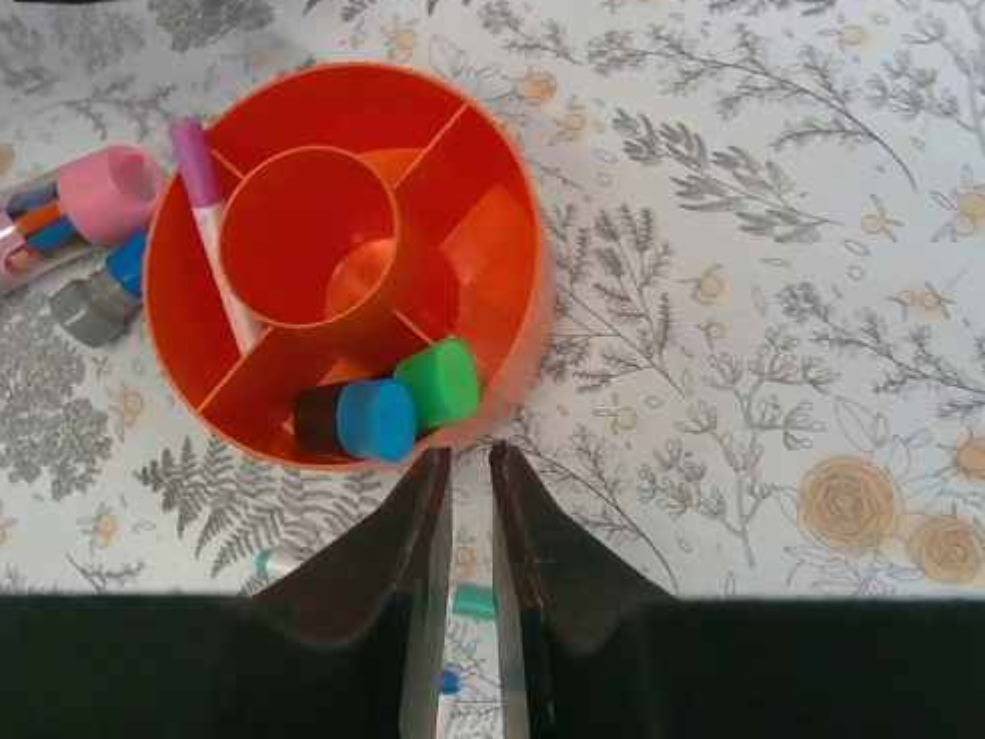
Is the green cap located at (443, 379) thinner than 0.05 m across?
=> Yes
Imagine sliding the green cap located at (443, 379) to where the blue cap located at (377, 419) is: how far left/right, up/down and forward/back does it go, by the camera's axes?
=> Left: 0.021 m / down: 0.012 m / forward: 0.000 m
